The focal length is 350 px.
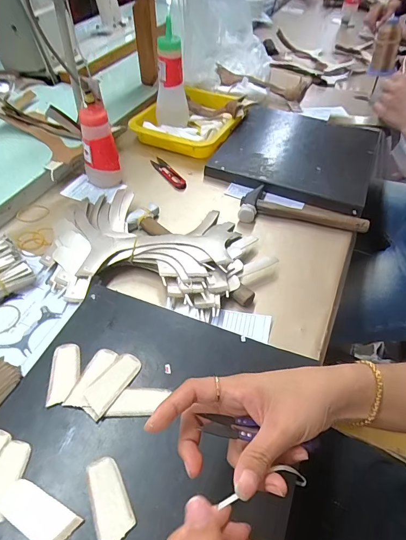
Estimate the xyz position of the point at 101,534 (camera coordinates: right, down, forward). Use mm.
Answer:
(-86, 226, 289)

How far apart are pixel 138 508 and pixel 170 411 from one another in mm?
129

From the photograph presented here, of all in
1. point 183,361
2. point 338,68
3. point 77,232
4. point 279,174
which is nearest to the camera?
point 183,361

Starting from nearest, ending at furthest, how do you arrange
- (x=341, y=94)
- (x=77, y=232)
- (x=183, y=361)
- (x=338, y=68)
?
(x=183, y=361) < (x=77, y=232) < (x=341, y=94) < (x=338, y=68)

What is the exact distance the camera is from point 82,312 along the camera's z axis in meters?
0.450

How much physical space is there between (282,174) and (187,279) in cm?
32.1

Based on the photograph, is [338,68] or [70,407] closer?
[70,407]

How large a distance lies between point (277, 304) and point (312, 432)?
25.9 centimetres

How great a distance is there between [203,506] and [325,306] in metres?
0.359

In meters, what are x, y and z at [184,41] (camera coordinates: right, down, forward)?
(-0.044, -0.548, 0.893)

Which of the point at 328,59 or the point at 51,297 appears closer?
the point at 51,297

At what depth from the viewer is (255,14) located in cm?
131.2

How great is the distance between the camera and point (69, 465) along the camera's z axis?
12.88 inches

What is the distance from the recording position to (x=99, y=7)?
3.647 feet

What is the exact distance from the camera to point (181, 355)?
41.6 cm

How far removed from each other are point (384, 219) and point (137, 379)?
2.356ft

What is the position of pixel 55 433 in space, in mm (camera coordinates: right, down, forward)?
(-148, 164, 347)

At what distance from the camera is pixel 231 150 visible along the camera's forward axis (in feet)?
2.348

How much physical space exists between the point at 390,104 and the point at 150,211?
0.465m

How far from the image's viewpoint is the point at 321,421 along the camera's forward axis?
251 mm

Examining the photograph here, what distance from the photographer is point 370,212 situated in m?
0.851

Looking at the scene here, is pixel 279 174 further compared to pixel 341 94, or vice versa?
pixel 341 94

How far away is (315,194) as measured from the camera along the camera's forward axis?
63.8 cm
